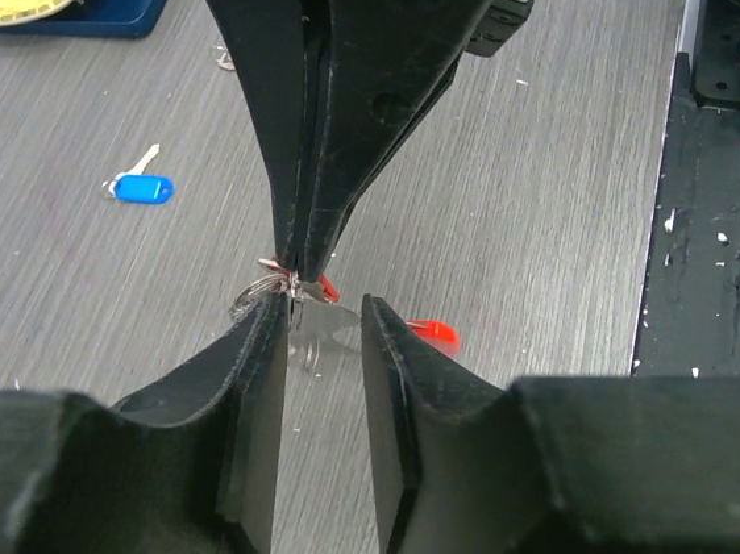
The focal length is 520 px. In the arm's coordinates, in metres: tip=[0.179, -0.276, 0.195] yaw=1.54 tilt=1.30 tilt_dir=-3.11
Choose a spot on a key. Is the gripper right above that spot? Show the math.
Key: at (142, 188)
Where the gripper would land: (391, 390)
Gap right in the image ~ -0.182 m
Gap up in the image ~ 0.154 m
Image right, in the arm's axes = (cos(yaw), sin(yaw)) = (cos(1.54), sin(1.54)) = (0.031, 1.000)
Image up, in the arm's axes = (-sin(yaw), cos(yaw)) = (-1.000, 0.031)
Move = gap right * image right + gap up * image up = -0.182 * (0.031, 1.000) + 0.154 * (-1.000, 0.031) = (-0.160, -0.177) m
New position = tip + move = (0.179, -0.276) + (-0.160, -0.177) = (0.019, -0.453) m
Distance to move = sqrt((-0.160)**2 + (-0.177)**2) = 0.239 m
Lined up (within 0.02 m)? 0.239 >= 0.02, so no
